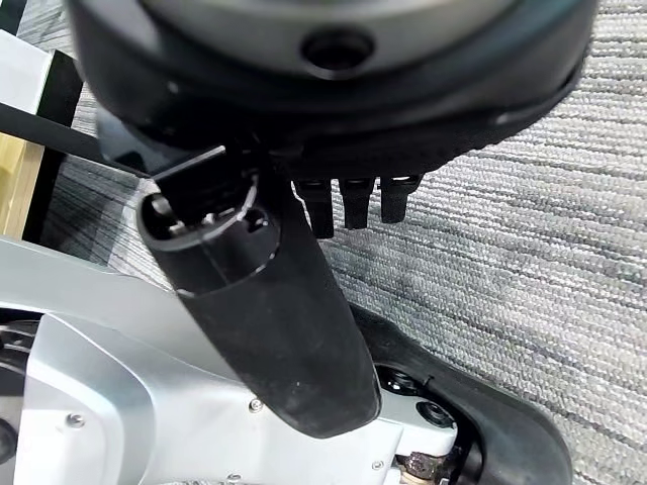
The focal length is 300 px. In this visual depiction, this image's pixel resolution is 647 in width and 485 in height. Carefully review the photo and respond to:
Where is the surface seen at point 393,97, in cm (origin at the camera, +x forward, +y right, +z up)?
(4.5, 1.1, 2.3)

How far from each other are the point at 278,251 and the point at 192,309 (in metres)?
0.024

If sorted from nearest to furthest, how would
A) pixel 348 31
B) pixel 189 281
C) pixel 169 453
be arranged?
pixel 348 31, pixel 189 281, pixel 169 453

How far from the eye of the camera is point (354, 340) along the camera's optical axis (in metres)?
0.099

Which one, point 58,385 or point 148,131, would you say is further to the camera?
point 58,385

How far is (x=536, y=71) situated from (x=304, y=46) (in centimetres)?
3.4

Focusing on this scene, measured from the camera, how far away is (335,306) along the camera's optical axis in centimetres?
9.1

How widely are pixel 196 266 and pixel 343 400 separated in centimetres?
6.7

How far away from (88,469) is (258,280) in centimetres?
8.1

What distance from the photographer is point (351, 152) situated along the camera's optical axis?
2.41 inches

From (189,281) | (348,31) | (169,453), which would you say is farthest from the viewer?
(169,453)

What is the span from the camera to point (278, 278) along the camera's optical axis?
0.241 ft

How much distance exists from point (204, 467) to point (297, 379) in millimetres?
54

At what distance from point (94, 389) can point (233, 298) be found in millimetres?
55

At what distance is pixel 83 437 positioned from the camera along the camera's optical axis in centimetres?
8.6

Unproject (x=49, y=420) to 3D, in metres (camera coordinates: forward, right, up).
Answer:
(0.085, -0.077, -0.048)

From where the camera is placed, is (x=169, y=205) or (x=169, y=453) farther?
(x=169, y=453)

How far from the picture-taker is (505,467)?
5.31 inches

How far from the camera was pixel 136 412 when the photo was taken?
0.091m

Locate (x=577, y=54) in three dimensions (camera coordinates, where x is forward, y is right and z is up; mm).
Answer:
(46, 39, 30)

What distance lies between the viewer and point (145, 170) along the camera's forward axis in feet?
0.198

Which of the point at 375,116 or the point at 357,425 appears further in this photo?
the point at 357,425

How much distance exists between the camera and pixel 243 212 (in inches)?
2.46
